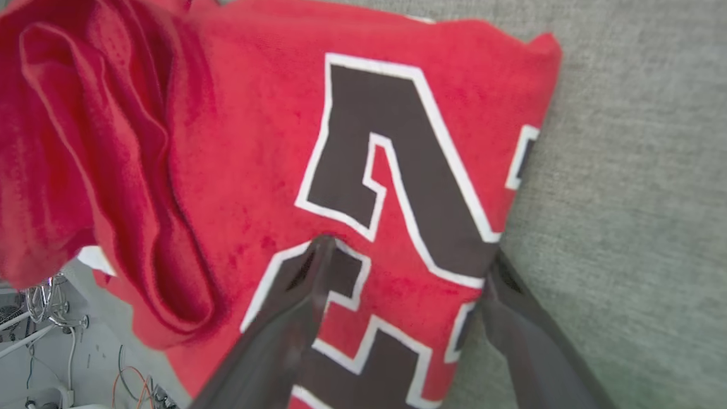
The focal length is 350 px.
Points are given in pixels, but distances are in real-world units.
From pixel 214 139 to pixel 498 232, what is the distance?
4.32 inches

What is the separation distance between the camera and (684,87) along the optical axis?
0.067 meters

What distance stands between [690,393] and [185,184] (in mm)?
172

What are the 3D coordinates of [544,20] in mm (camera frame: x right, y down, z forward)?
(45, -46, 83)

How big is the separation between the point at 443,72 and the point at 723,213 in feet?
0.219

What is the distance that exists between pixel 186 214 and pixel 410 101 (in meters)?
0.108

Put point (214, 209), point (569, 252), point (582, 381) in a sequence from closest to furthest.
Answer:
point (582, 381) < point (569, 252) < point (214, 209)

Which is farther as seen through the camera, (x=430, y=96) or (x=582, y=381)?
(x=430, y=96)

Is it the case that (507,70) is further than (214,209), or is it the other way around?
(214,209)

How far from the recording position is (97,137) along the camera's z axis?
0.136 metres

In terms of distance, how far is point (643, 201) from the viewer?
7.1 centimetres

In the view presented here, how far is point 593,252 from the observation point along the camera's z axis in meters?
0.077

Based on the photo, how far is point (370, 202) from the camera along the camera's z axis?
0.323 feet

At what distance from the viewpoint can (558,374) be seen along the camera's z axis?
0.200 feet

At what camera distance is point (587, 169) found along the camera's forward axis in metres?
0.077

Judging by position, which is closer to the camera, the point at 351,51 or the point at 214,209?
the point at 351,51

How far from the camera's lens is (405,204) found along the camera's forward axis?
9.1 cm

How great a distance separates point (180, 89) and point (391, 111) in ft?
0.308

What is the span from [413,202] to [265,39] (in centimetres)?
7.4

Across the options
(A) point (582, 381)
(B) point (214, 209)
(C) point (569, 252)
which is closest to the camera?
(A) point (582, 381)

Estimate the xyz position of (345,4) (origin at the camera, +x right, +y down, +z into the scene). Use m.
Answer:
(-0.006, -0.065, 0.115)

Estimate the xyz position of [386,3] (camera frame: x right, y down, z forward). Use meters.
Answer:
(0.007, -0.063, 0.109)

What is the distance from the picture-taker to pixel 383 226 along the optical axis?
9.6 cm
